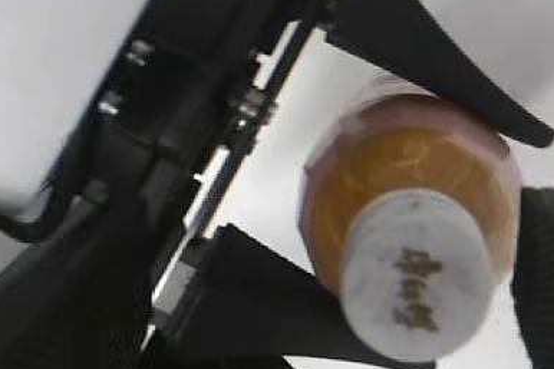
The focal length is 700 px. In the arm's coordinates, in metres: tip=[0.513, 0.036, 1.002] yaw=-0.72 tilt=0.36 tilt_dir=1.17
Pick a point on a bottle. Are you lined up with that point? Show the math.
Bottle: at (411, 206)
Where the gripper would land: (354, 184)
Offset right in the image ≈ 0.013 m
Offset up in the image ≈ 0.002 m
Image right, in the arm's axes = (cos(yaw), sin(yaw)) = (cos(-0.72), sin(-0.72)) = (0.752, -0.659)
Image up, in the arm's axes = (-sin(yaw), cos(yaw)) = (0.659, 0.752)
Move = offset right × image right + offset up × image up = 0.013 × (0.752, -0.659) + 0.002 × (0.659, 0.752) = (0.011, -0.007) m
Target = tip + move = (0.513, 0.036) + (0.011, -0.007) = (0.524, 0.029) m
Length of the move = √(0.011² + (-0.007)²) = 0.013 m
Lined up (within 0.02 m)? 0.013 < 0.02, so yes
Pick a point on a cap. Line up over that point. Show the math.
Cap: at (419, 274)
Where the gripper would land: (354, 184)
Offset right in the image ≈ 0.015 m
Offset up in the image ≈ -0.009 m
Image right, in the arm's axes = (cos(yaw), sin(yaw)) = (cos(-0.72), sin(-0.72)) = (0.752, -0.659)
Image up, in the arm's axes = (-sin(yaw), cos(yaw)) = (0.659, 0.752)
Move = offset right × image right + offset up × image up = 0.015 × (0.752, -0.659) + (-0.009) × (0.659, 0.752) = (0.005, -0.017) m
Target = tip + move = (0.513, 0.036) + (0.005, -0.017) = (0.518, 0.019) m
Length of the move = √(0.005² + (-0.017)²) = 0.018 m
Lined up already (within 0.02 m)? 0.018 < 0.02, so yes
